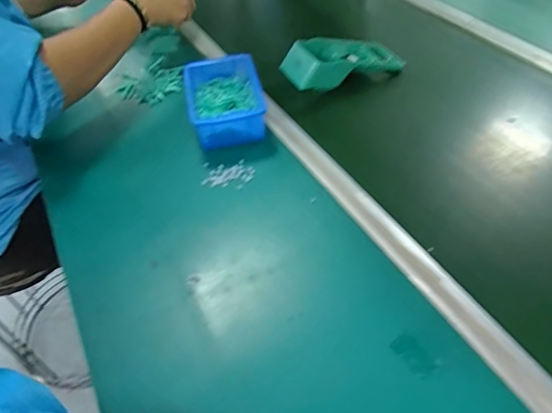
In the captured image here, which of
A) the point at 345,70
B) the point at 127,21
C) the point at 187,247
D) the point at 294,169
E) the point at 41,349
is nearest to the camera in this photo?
the point at 187,247

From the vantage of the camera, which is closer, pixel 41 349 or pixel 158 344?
pixel 158 344

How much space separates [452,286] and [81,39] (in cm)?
51.8

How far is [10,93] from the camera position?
18.66 inches

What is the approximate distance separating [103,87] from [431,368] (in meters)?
0.571

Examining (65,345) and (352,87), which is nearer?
(352,87)

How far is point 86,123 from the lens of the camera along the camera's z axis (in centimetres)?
60.0

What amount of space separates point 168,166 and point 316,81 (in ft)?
0.821

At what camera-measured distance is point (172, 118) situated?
637mm

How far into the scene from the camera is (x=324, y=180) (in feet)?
1.667

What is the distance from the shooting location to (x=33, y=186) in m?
0.684

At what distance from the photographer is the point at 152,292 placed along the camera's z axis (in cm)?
41.8

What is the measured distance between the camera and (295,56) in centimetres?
62.6

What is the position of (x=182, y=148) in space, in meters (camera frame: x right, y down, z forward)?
(-0.130, -0.081, 0.585)

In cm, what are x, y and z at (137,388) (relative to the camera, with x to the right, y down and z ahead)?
(-12.4, 16.3, 37.7)

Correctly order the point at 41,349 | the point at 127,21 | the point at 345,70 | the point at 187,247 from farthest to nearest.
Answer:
the point at 41,349, the point at 345,70, the point at 127,21, the point at 187,247

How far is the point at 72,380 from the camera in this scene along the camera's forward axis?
42.74 inches

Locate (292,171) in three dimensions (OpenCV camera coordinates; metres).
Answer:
(0.021, -0.043, 0.516)

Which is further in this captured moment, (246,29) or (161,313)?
(246,29)

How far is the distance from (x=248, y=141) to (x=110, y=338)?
0.936 feet

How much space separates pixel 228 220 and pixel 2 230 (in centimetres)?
43.6

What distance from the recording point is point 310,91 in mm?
639

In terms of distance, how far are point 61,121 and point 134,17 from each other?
0.591 feet
